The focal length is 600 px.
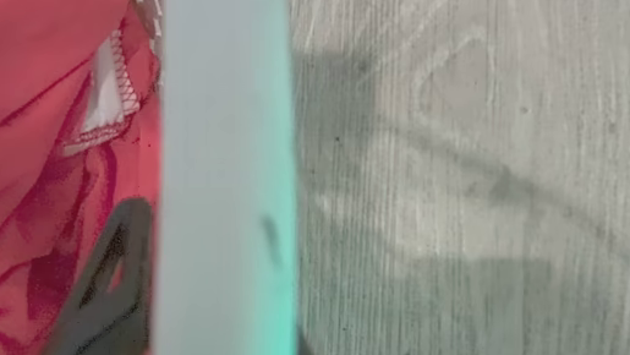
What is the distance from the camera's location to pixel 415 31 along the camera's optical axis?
232 millimetres

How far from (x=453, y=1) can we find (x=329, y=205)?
8.7 centimetres

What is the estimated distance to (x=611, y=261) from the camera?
23.9 centimetres

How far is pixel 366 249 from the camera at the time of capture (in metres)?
0.23

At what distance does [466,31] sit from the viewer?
23.4 centimetres

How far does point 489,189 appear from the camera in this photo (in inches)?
9.25

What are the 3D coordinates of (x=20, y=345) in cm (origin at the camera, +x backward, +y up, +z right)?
(-15.2, -4.6, -7.7)

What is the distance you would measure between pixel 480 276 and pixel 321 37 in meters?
0.10

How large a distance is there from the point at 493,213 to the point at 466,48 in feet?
0.20

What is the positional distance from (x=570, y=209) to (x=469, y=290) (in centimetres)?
4.5

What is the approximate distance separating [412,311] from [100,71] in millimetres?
144

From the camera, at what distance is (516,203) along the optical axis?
23.6 cm

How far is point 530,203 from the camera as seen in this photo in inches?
9.31

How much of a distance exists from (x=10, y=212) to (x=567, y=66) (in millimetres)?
197

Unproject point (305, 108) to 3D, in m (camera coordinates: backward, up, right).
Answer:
(-0.228, 0.026, -0.004)

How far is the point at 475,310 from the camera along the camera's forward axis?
23.4 centimetres

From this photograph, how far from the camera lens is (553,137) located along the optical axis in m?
0.24

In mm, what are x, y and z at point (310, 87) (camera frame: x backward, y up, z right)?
(-229, 34, -2)
